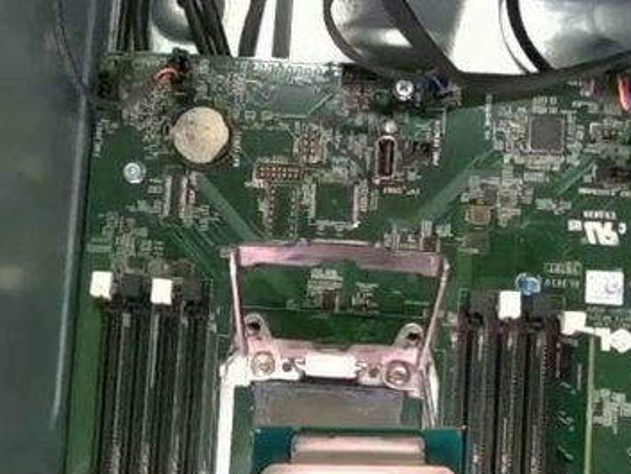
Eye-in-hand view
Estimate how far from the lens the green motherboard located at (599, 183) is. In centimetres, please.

25.0 centimetres.

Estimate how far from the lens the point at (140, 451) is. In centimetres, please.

24.9 centimetres.

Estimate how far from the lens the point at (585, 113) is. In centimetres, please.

25.1 centimetres.

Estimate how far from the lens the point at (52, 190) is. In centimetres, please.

22.7 centimetres.

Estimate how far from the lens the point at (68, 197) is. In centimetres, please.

24.2 centimetres.

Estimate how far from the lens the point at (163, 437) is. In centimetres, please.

24.7 centimetres.

